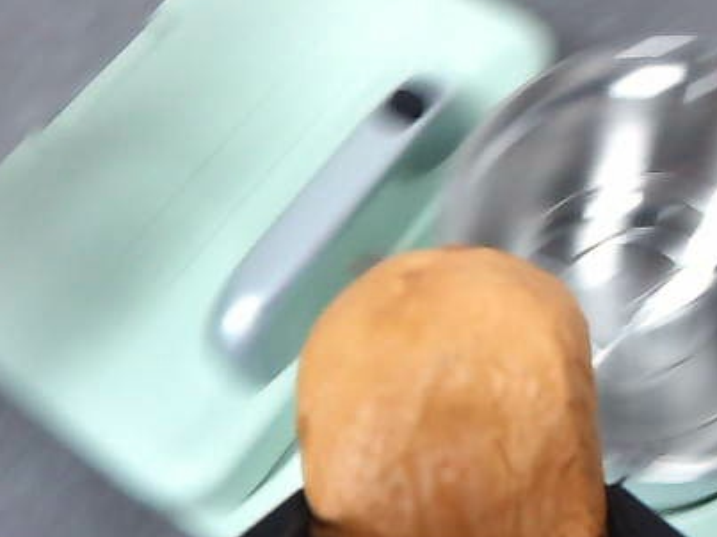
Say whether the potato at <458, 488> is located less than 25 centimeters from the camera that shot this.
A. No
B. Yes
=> B. Yes
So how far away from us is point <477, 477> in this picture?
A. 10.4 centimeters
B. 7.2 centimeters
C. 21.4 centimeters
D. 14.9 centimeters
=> A. 10.4 centimeters
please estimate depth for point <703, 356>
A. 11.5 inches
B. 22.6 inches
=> A. 11.5 inches
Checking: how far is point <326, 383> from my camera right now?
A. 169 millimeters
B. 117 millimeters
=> B. 117 millimeters
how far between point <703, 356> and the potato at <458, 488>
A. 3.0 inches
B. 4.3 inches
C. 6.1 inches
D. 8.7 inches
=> D. 8.7 inches
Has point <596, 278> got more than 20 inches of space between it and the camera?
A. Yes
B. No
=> B. No
